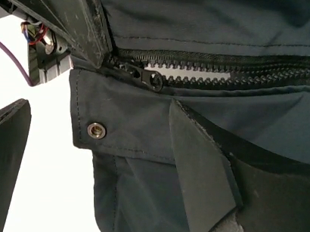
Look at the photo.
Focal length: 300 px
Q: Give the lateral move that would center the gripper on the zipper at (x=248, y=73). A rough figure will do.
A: right: 7 cm
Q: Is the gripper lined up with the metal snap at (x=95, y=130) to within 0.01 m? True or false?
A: false
